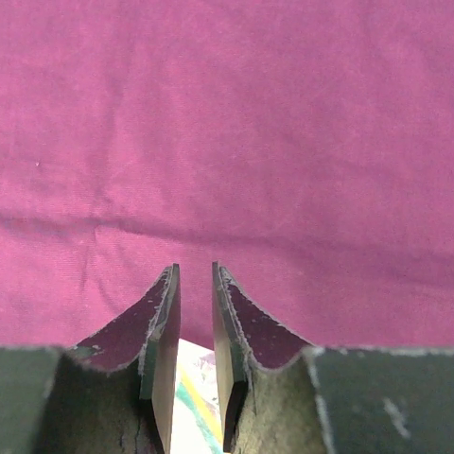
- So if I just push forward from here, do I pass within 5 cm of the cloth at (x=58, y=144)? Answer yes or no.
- No.
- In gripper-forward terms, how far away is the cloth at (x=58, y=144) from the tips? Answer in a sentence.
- The forward distance from the fingertips along the approach axis to the cloth at (x=58, y=144) is 13.1 cm.
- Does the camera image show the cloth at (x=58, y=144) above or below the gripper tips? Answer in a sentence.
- In the camera image, the cloth at (x=58, y=144) is above the gripper tips.
